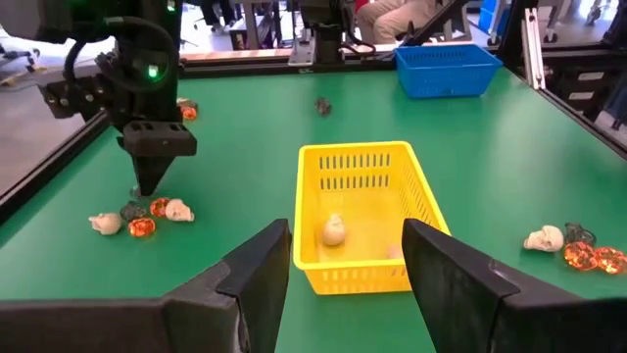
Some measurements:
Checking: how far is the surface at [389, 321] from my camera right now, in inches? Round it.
9 inches
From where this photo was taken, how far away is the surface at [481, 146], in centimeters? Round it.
42 centimeters
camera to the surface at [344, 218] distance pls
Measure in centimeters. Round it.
32 centimeters
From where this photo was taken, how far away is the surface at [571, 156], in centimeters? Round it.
39 centimeters
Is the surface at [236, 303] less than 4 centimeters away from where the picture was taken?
no
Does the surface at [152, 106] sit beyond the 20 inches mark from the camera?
no
